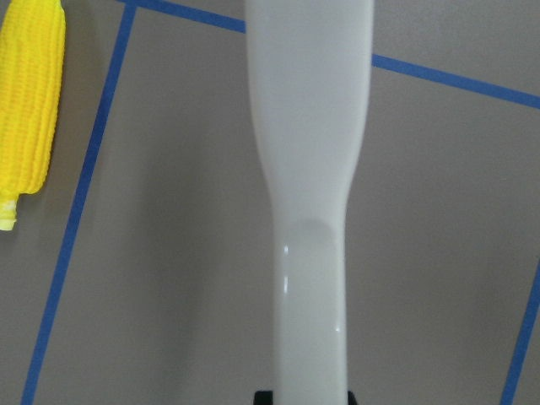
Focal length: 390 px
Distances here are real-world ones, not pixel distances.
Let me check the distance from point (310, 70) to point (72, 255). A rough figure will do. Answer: 0.29 m.
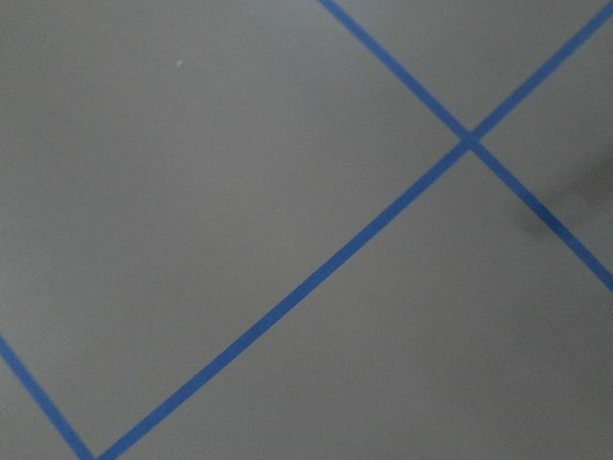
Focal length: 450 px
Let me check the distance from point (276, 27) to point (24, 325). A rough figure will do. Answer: 0.32 m.
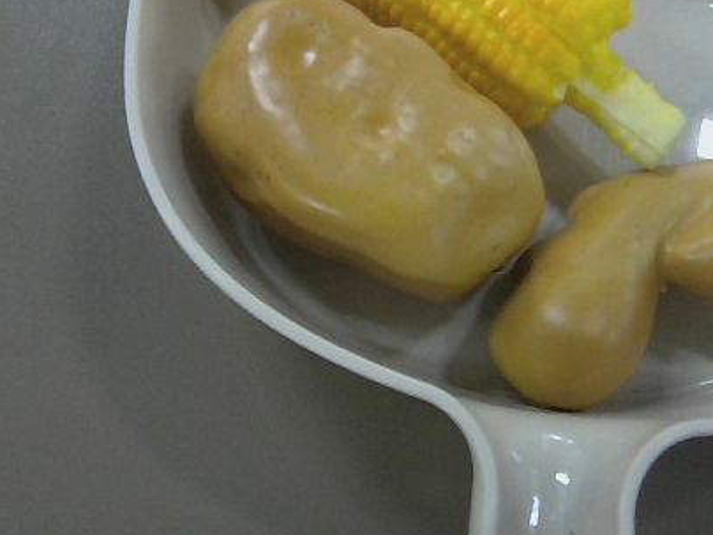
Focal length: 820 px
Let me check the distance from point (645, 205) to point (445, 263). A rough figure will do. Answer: 0.06 m.
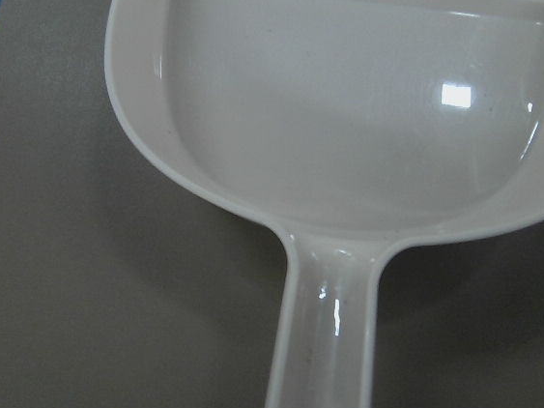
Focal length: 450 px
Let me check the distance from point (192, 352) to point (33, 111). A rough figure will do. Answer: 0.15 m.
